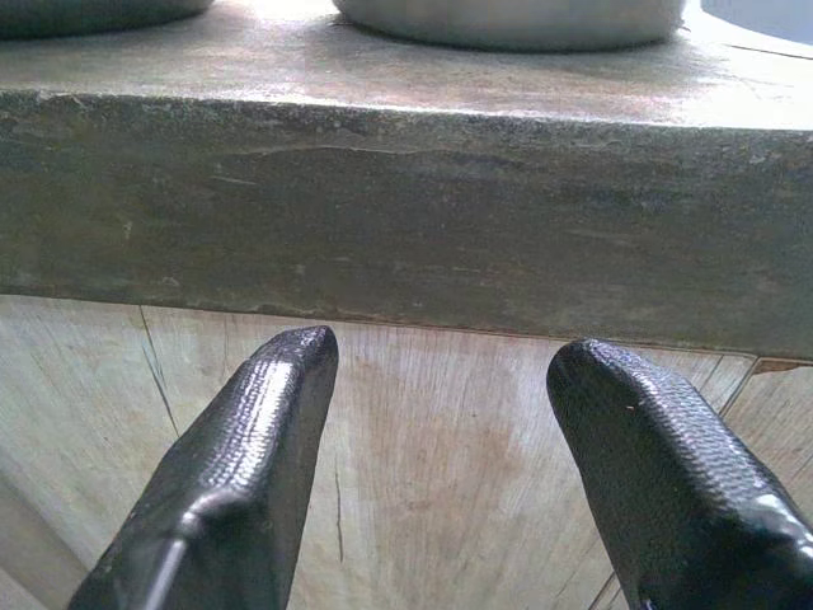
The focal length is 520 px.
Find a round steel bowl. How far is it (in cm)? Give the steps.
Pixel: (492, 24)
Endpoints: (367, 25), (677, 25)
Size in the image = 677 - 367 = 310 px
Real size ~ 12.3 cm
Depth = focal length * real size / size in the image = 520 * 12.3 / 310 = 20.6 cm
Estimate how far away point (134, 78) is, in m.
0.156
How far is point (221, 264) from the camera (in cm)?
17.4
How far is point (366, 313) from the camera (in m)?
0.182
